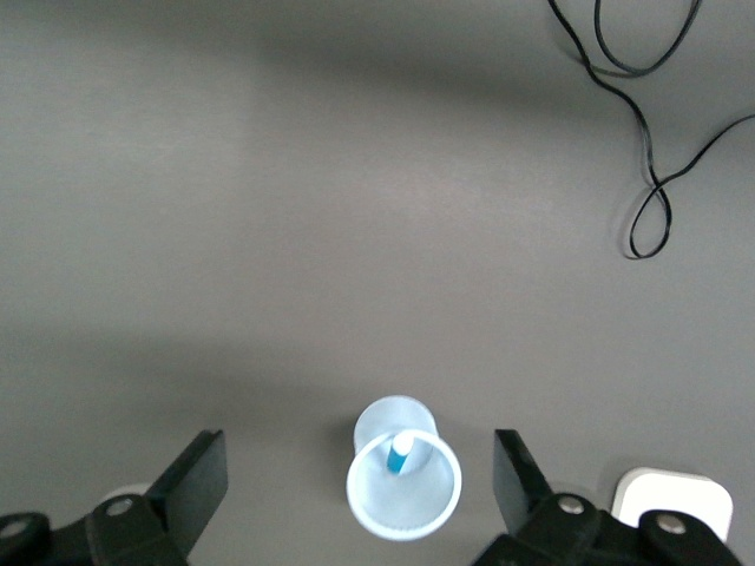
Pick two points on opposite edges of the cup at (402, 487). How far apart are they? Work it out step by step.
Actual span ≈ 12.7 cm
Endpoints: (395, 540), (416, 401)
Apparent span = √((416 − 395)² + (540 − 401)²) = 141 px
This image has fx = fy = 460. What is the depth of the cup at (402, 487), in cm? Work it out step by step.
Depth = focal length × actual span / apparent span = 460 × 12.7 / 141 = 41.4 cm
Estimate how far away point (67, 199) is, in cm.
41.1
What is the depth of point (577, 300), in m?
0.455
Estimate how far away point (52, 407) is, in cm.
42.7
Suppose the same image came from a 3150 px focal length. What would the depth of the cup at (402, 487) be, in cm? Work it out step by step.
Depth = focal length × actual span / apparent span = 3150 × 12.7 / 141 = 283.7 cm
